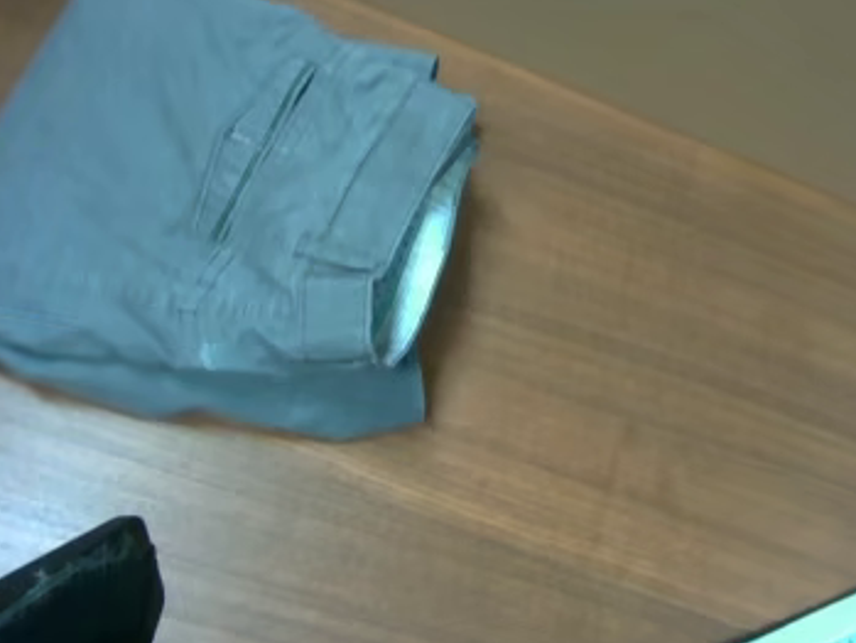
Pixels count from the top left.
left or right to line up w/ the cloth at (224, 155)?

Left

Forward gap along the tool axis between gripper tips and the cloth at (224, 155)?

Around 37.0 centimeters

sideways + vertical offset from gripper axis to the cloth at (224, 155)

Left 18.8 centimeters / down 6.6 centimeters

